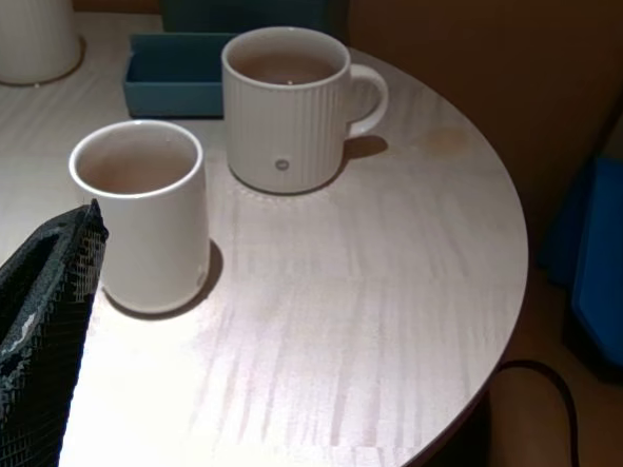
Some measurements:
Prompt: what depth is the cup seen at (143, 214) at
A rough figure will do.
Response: 37cm

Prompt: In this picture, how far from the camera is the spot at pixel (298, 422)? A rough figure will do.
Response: 37cm

